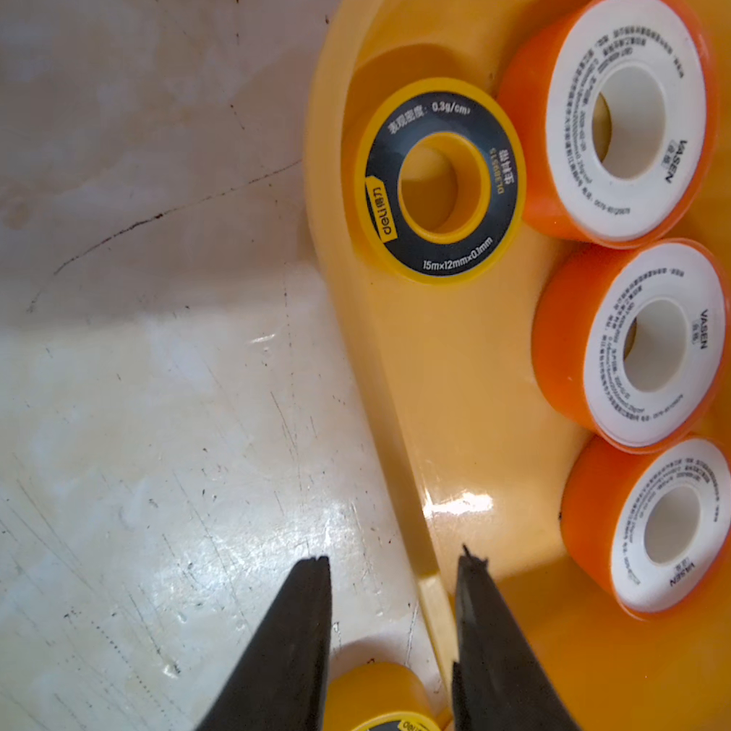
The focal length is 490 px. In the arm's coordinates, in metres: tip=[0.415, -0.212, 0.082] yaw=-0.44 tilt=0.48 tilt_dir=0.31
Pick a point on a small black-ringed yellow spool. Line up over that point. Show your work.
Small black-ringed yellow spool: pixel (437, 166)
Spot straight below the gripper: (309, 455)
Gap right in the picture ≈ 0.041 m
Gap up in the picture ≈ 0.084 m
Picture right, in the arm's axes = (cos(yaw), sin(yaw)) = (cos(-0.44), sin(-0.44)) = (0.905, -0.426)
Picture up, in the arm's axes = (-sin(yaw), cos(yaw)) = (0.426, 0.905)
Move = gap right × picture right + gap up × picture up = 0.041 × (0.905, -0.426) + 0.084 × (0.426, 0.905) = (0.073, 0.059) m
New position = tip + move = (0.415, -0.212) + (0.073, 0.059) = (0.488, -0.153) m
Distance to move = √(0.073² + 0.059²) = 0.094 m
Lined up before moving (within 0.02 m)? 0.094 ≥ 0.02, so no
